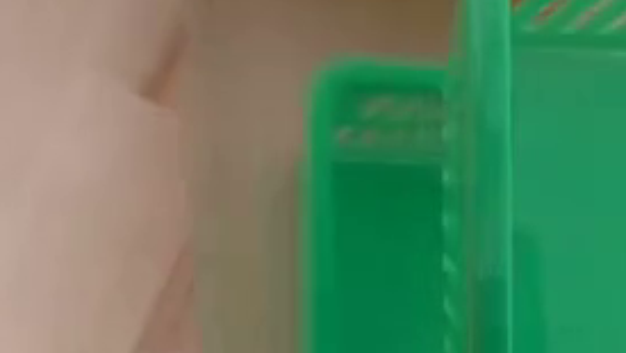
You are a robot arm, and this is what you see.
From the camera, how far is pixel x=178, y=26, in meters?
0.343 m or so.
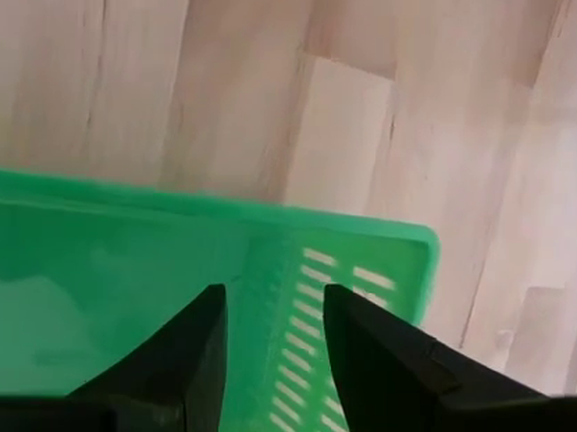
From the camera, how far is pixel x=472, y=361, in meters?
0.071 m or so.
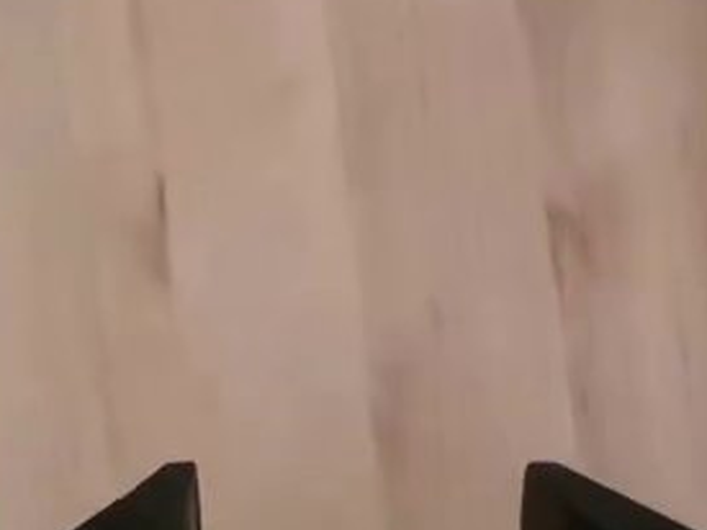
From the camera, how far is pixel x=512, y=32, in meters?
0.210 m or so.
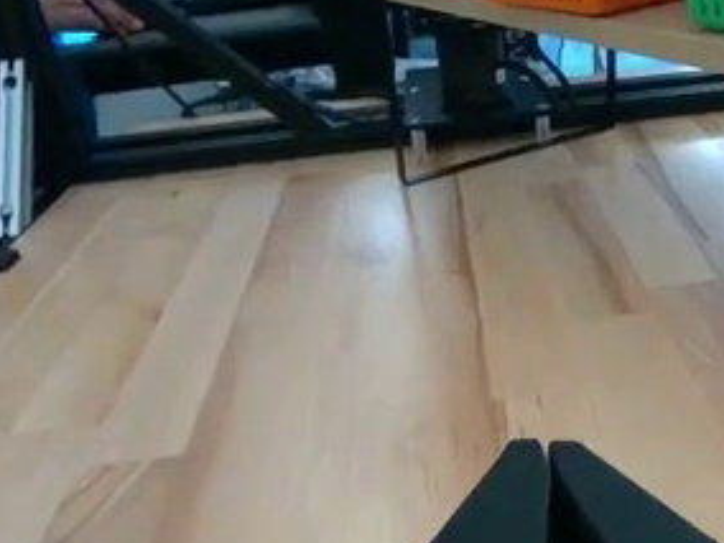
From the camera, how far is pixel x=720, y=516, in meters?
0.276 m or so.
